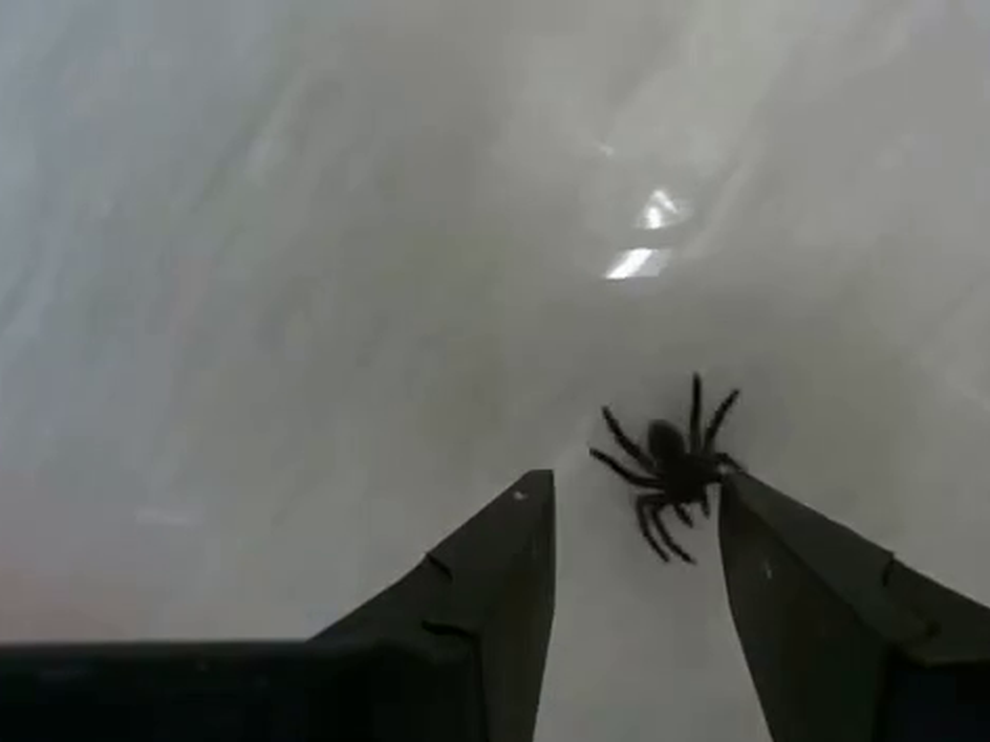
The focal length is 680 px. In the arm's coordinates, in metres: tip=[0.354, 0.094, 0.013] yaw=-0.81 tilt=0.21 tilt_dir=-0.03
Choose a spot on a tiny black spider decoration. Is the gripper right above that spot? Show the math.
Tiny black spider decoration: pixel (668, 466)
Going straight down, the gripper lands at: (619, 467)
Gap right in the picture: about 0.010 m
Gap up in the picture: about 0.000 m
Picture right, in the arm's axes = (cos(yaw), sin(yaw)) = (cos(-0.81), sin(-0.81)) = (0.689, -0.724)
Picture up, in the arm's axes = (-sin(yaw), cos(yaw)) = (0.724, 0.689)
Move = gap right * picture right + gap up * picture up = 0.010 * (0.689, -0.724) + 0.000 * (0.724, 0.689) = (0.007, -0.007) m
New position = tip + move = (0.354, 0.094) + (0.007, -0.007) = (0.361, 0.087) m
Length of the move = sqrt(0.007^2 + (-0.007)^2) = 0.010 m
Lined up (within 0.02 m)? 0.010 < 0.02, so yes
